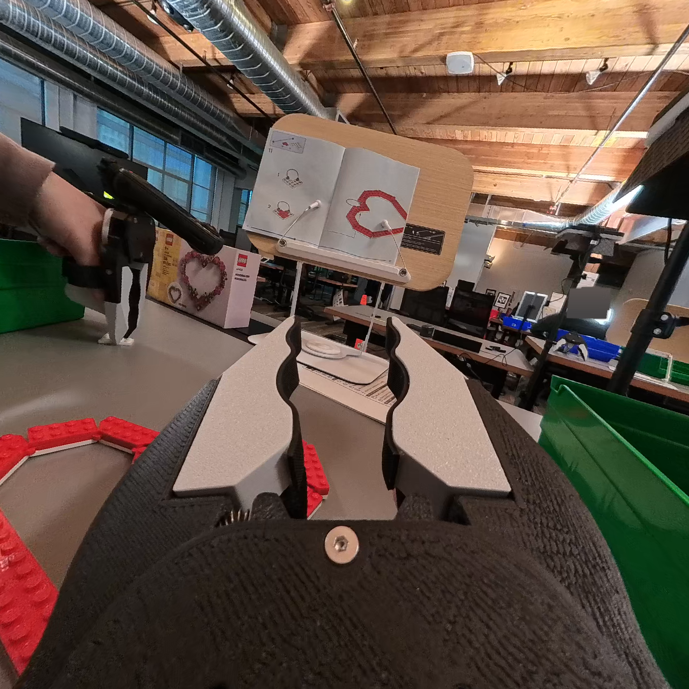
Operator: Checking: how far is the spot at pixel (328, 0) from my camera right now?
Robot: 229.6 cm or so.
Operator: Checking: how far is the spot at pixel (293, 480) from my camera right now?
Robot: 7.7 cm or so.
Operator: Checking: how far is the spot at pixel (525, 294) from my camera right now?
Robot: 317.3 cm or so.
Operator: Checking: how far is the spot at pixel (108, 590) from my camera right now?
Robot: 4.8 cm or so.
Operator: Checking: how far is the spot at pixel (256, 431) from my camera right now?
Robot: 7.6 cm or so.
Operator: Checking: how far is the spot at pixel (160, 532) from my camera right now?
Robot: 5.6 cm or so.
